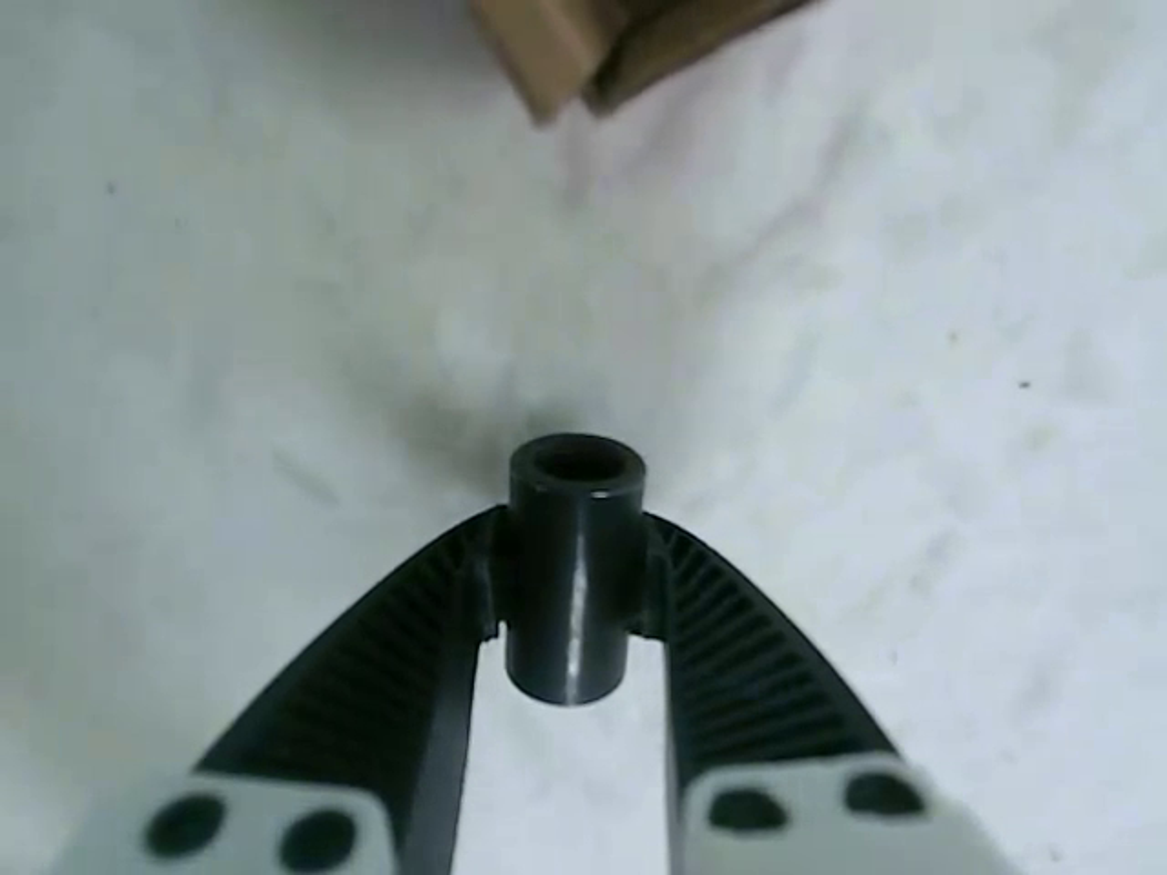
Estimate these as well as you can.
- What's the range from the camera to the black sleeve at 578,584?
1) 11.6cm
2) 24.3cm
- 1
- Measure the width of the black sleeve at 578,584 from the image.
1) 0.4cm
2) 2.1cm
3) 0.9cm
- 2
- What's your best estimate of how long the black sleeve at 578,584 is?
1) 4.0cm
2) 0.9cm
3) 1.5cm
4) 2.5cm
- 1
